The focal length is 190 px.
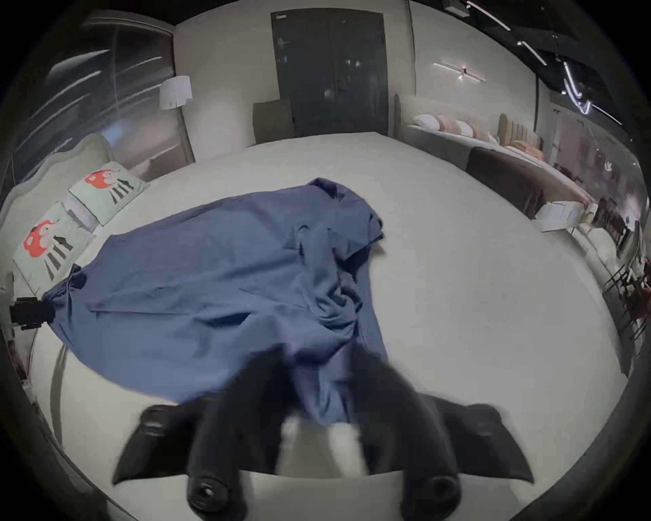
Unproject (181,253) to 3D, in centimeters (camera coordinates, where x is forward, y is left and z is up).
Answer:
(19.0, 17.3, 1.0)

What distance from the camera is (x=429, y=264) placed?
185 mm

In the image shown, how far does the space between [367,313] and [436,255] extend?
115 mm

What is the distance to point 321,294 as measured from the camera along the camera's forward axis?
141 mm

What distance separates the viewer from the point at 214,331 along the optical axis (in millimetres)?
126

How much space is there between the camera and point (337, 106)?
2005mm

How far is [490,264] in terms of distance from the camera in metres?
0.177

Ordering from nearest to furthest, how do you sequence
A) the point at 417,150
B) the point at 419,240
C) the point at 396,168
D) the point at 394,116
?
the point at 419,240 < the point at 396,168 < the point at 417,150 < the point at 394,116

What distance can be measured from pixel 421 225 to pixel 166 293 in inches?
12.76

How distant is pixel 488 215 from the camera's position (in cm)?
25.7

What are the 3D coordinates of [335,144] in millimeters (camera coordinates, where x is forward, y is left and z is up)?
(697, -41, 479)

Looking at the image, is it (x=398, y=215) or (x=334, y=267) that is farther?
(x=398, y=215)

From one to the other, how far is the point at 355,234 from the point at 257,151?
830 mm

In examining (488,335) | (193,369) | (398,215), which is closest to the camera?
(193,369)

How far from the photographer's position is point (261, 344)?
11.4 centimetres

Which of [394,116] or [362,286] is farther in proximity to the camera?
[394,116]

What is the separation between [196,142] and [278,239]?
2.865m

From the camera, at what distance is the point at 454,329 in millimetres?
132

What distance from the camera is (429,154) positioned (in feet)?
1.861

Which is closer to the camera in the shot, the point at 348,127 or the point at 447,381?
the point at 447,381

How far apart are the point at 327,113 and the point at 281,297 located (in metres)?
2.751

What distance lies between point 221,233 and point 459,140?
1.978 meters

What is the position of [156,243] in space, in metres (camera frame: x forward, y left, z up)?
(0.253, 0.299, 0.032)
